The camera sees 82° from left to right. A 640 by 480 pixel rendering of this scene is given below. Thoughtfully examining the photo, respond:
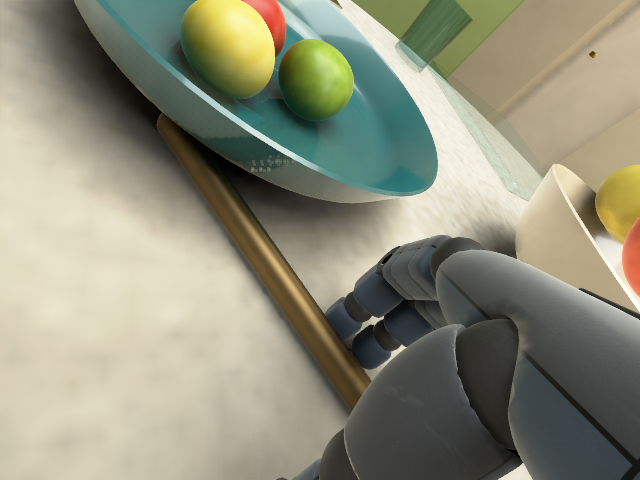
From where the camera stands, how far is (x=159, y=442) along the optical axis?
10.9 cm

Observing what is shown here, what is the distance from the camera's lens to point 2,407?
93mm

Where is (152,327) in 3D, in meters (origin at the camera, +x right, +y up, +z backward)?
(-0.058, -0.030, -0.126)

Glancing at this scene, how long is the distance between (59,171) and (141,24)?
10.6 cm

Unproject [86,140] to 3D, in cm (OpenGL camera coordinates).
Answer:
(-9.7, 4.1, -15.2)

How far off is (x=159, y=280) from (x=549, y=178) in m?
0.307

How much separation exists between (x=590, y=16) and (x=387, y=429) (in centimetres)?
246.4

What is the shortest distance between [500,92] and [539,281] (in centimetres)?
242.3

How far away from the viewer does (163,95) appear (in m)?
0.144

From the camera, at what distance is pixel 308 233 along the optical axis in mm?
208

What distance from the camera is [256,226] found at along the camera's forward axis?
16.5 cm

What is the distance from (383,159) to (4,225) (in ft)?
0.754

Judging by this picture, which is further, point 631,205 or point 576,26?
point 576,26

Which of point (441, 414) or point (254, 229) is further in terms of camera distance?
point (254, 229)

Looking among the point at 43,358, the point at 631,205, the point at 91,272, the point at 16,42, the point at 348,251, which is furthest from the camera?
the point at 631,205

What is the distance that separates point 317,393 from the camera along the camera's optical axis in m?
0.152

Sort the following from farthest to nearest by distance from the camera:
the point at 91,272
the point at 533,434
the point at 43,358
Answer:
the point at 91,272 > the point at 43,358 > the point at 533,434

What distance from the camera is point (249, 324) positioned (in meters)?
0.151

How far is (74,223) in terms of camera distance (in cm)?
13.0

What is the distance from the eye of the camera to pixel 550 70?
196.0 centimetres

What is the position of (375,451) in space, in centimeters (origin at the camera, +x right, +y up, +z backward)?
(1.1, -4.1, -7.2)

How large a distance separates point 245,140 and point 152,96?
4.5 centimetres

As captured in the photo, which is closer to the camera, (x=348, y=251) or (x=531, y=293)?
(x=531, y=293)
